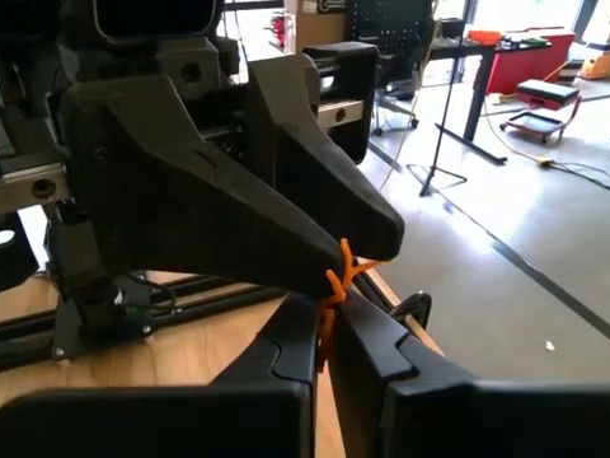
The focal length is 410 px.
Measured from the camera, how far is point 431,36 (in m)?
2.182

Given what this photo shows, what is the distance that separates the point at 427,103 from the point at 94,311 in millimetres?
3788

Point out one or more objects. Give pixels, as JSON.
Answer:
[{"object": "thin orange strand", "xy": [327, 303]}]

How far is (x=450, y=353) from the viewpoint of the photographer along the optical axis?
1.614 meters

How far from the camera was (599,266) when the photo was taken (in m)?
2.039

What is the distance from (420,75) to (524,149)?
1.253 metres

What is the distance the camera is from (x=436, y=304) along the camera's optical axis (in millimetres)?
1825

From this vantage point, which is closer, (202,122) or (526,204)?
(202,122)

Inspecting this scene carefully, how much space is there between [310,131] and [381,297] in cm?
50.0

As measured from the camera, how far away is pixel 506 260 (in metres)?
2.072

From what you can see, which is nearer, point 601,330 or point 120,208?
point 120,208

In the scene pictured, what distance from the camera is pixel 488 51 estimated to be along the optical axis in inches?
95.56

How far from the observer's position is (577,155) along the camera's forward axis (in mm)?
3027

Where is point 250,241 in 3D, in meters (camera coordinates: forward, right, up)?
(0.106, -0.014, -0.003)

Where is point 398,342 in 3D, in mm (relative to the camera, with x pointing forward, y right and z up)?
(72, 16, -20)

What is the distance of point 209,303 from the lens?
23.35 inches

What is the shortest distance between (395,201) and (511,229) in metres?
0.643

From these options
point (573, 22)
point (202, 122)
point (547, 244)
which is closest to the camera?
point (202, 122)
